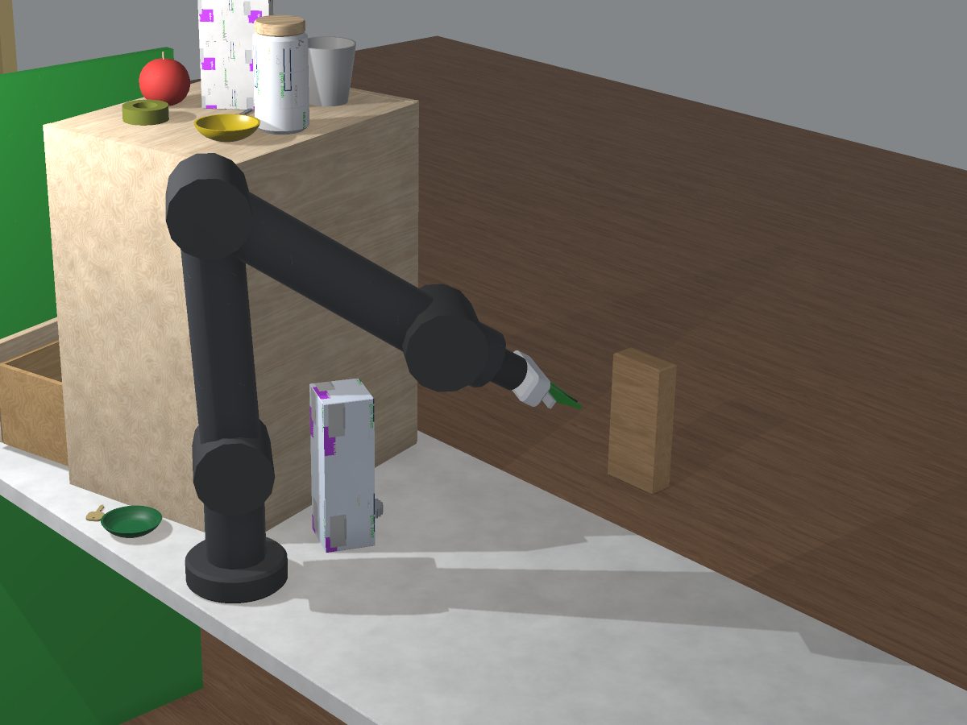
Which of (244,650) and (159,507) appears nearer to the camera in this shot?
(244,650)

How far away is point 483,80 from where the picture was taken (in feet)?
25.900

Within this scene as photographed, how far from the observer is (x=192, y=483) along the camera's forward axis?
2.415 meters

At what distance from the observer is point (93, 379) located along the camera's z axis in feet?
8.074

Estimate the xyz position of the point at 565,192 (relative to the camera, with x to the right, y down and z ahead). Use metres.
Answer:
(0.285, -0.590, 6.406)

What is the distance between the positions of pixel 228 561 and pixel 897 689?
2.667ft

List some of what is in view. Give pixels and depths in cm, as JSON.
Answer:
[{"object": "cup", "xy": [329, 70], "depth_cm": 245.1}, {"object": "box", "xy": [342, 464], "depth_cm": 234.5}]

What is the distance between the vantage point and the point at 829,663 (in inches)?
84.90

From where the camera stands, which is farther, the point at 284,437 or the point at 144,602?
the point at 144,602

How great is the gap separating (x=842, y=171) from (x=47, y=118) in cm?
434.7

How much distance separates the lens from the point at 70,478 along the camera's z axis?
2552 mm

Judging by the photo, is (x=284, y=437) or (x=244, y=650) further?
(x=284, y=437)

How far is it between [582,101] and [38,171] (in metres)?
4.899

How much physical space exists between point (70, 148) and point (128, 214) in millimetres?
118

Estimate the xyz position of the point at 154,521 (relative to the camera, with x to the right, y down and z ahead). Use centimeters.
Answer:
(-43.6, 21.1, 243.8)

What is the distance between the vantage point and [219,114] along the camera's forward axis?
2347 millimetres

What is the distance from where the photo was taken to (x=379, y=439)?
8.584ft

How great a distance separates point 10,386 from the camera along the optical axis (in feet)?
8.520
